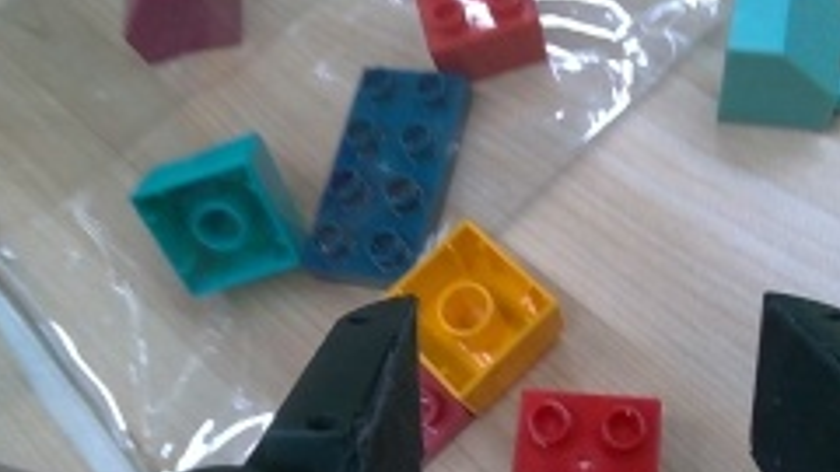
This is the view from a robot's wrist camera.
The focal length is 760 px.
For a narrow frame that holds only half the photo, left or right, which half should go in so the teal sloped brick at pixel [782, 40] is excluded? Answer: Left
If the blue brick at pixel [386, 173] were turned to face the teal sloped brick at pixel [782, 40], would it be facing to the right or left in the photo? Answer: Right
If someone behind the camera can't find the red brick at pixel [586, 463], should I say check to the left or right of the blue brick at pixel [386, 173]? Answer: Right
